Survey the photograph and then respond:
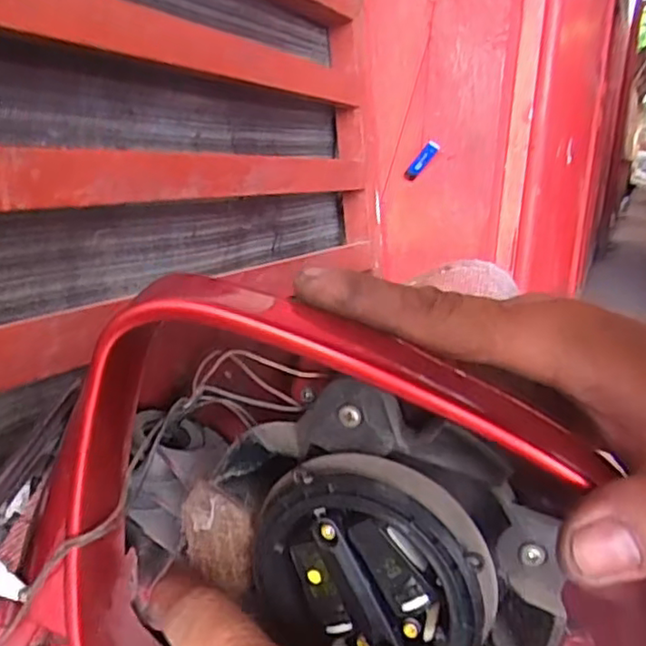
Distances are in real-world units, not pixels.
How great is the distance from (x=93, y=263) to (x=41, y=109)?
0.171 metres

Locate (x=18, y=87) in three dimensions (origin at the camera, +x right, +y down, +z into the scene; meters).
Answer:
(-0.284, -0.219, 0.594)

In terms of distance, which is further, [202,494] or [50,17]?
[50,17]

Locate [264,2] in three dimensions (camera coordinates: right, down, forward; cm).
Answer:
(-8.4, -46.2, 91.9)

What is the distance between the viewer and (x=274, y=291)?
889mm

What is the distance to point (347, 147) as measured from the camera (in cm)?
114.6

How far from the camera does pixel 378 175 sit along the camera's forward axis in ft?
3.883

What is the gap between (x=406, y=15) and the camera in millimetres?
1177

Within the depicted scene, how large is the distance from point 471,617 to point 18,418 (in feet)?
1.862

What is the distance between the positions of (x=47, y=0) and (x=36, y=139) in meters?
0.139

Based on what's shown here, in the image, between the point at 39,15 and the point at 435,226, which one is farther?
the point at 435,226

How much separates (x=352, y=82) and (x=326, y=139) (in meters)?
0.108

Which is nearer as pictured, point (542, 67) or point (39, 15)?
point (39, 15)

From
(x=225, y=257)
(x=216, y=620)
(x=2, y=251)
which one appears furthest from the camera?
(x=225, y=257)

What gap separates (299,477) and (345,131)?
999 mm

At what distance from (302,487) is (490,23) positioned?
1.157 m

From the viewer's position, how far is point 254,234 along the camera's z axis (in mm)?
1003

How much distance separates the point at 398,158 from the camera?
1.182 meters

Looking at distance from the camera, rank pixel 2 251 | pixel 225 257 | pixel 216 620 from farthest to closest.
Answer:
1. pixel 225 257
2. pixel 2 251
3. pixel 216 620

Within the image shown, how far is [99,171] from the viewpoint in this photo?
1.913 ft

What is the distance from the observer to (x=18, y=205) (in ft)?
1.688

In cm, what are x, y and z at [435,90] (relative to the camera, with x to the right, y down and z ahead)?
(20.3, -42.1, 115.4)

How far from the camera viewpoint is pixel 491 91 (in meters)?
1.149
